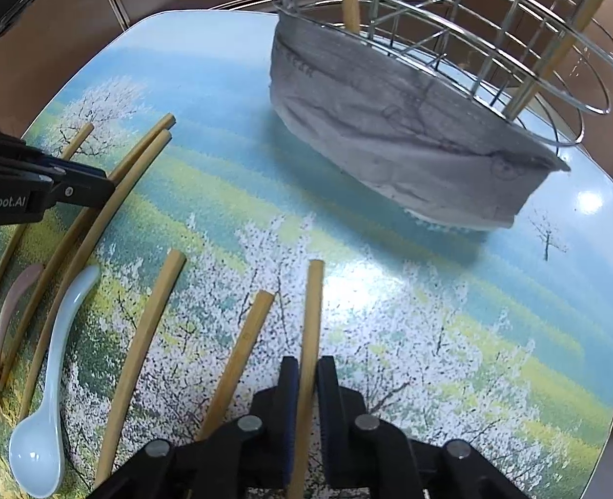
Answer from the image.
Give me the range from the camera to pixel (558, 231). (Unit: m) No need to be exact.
That's 0.15 metres.
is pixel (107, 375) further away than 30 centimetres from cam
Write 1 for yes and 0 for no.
0
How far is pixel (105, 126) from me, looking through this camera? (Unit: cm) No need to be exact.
It's 18 centimetres away.
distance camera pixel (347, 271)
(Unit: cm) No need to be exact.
That's 14 centimetres.
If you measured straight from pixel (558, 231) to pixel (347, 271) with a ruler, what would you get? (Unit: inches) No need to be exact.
Close to 6 inches.
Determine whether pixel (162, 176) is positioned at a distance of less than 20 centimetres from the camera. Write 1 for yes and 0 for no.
1
